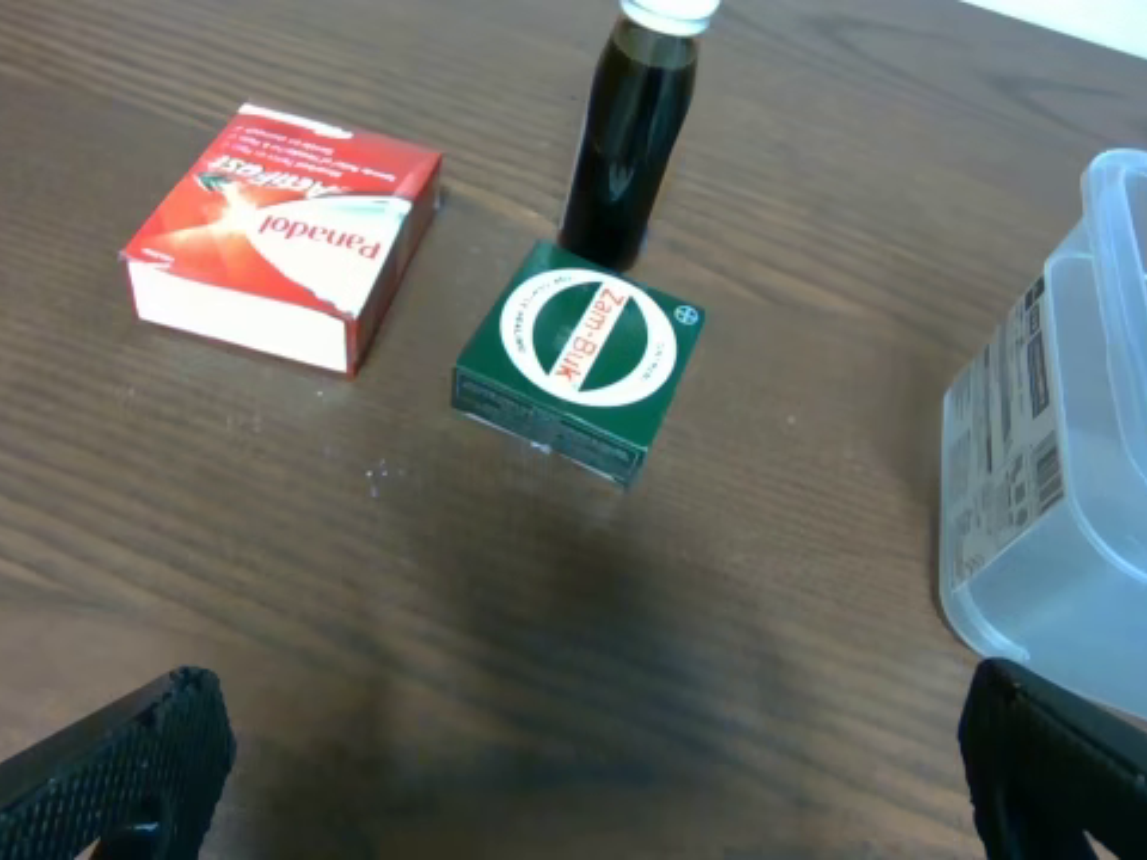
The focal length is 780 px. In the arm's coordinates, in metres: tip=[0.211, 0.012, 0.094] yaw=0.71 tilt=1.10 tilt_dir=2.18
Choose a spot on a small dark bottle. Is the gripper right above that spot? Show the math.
Small dark bottle: at (648, 68)
Spot straight below the gripper: (479, 841)
Offset right in the picture ≈ 0.025 m
Offset up in the picture ≈ 0.198 m
Picture right, in the arm's axes = (cos(yaw), sin(yaw)) = (cos(0.71), sin(0.71)) = (0.758, 0.652)
Picture up, in the arm's axes = (-sin(yaw), cos(yaw)) = (-0.652, 0.758)
Move = offset right · picture right + offset up · picture up = 0.025 · (0.758, 0.652) + 0.198 · (-0.652, 0.758) = (-0.110, 0.166) m
New position = tip + move = (0.211, 0.012) + (-0.110, 0.166) = (0.101, 0.178) m
Length of the move = √((-0.110)² + 0.166²) = 0.199 m
Lined up (within 0.02 m)? 0.199 ≥ 0.02, so no
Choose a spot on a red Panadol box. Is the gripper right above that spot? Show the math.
Red Panadol box: at (271, 249)
Spot straight below the gripper: (479, 841)
Offset right in the picture ≈ -0.079 m
Offset up in the picture ≈ 0.152 m
Picture right, in the arm's axes = (cos(yaw), sin(yaw)) = (cos(0.71), sin(0.71)) = (0.758, 0.652)
Picture up, in the arm's axes = (-sin(yaw), cos(yaw)) = (-0.652, 0.758)
Move = offset right · picture right + offset up · picture up = -0.079 · (0.758, 0.652) + 0.152 · (-0.652, 0.758) = (-0.159, 0.064) m
New position = tip + move = (0.211, 0.012) + (-0.159, 0.064) = (0.052, 0.076) m
Length of the move = √((-0.159)² + 0.064²) = 0.171 m
Lined up (within 0.02 m)? 0.171 ≥ 0.02, so no
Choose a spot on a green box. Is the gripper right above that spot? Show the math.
Green box: at (574, 359)
Spot straight below the gripper: (479, 841)
Offset right in the picture ≈ 0.015 m
Offset up in the picture ≈ 0.128 m
Picture right, in the arm's axes = (cos(yaw), sin(yaw)) = (cos(0.71), sin(0.71)) = (0.758, 0.652)
Picture up, in the arm's axes = (-sin(yaw), cos(yaw)) = (-0.652, 0.758)
Move = offset right · picture right + offset up · picture up = 0.015 · (0.758, 0.652) + 0.128 · (-0.652, 0.758) = (-0.072, 0.107) m
New position = tip + move = (0.211, 0.012) + (-0.072, 0.107) = (0.139, 0.119) m
Length of the move = √((-0.072)² + 0.107²) = 0.129 m
Lined up (within 0.02 m)? 0.129 ≥ 0.02, so no
